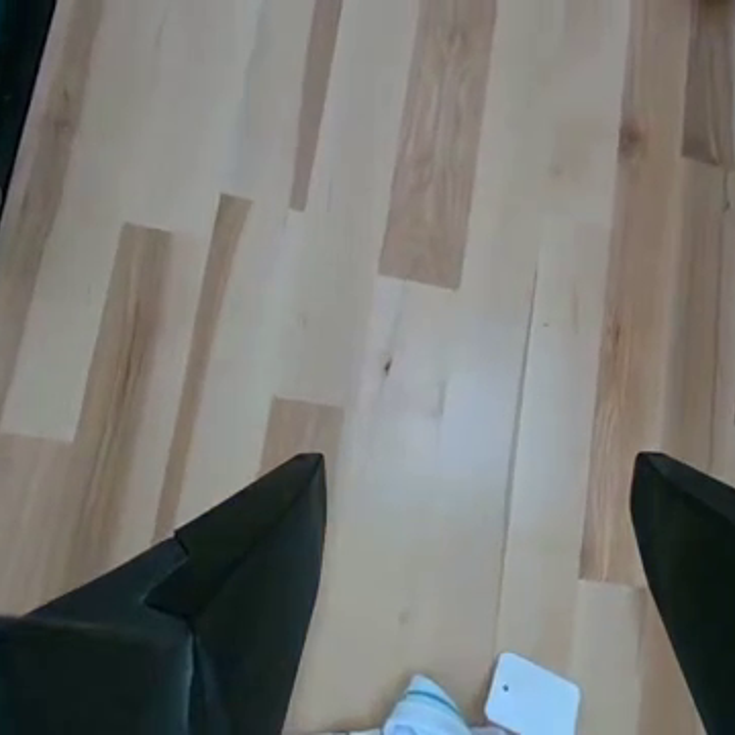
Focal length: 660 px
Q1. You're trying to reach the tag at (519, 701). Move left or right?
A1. right

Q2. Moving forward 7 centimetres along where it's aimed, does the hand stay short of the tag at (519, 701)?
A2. yes

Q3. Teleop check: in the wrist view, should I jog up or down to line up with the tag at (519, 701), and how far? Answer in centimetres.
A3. down by 22.8

